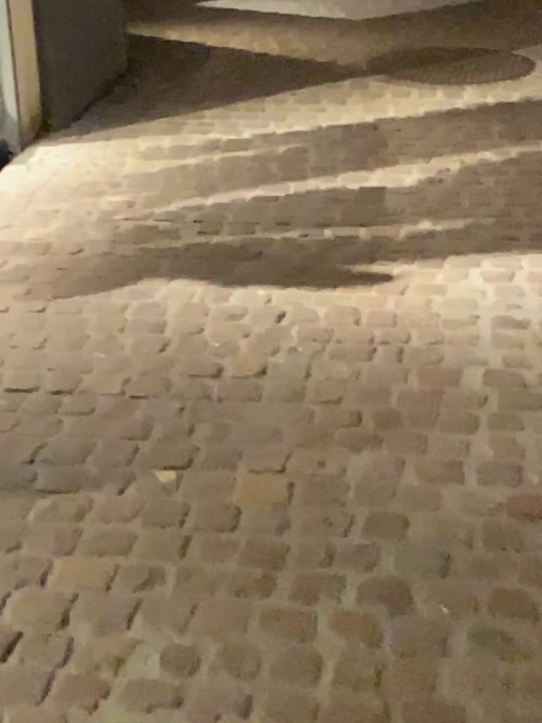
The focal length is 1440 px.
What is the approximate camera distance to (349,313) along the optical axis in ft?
11.5

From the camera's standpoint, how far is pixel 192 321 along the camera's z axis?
351 cm

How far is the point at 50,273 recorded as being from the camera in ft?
12.6

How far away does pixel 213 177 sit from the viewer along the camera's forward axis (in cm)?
460

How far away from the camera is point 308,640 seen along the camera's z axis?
227cm

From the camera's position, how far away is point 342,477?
9.02 ft

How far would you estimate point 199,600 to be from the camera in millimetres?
2380

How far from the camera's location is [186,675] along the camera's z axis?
219 cm

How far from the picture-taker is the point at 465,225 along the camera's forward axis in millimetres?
4114
